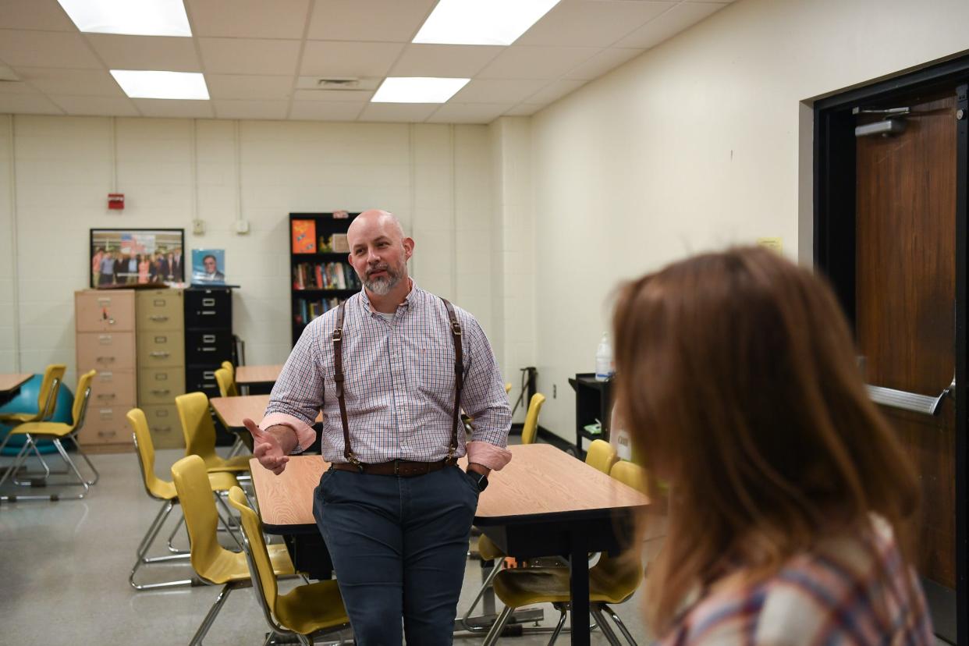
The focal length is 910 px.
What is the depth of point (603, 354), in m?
6.402
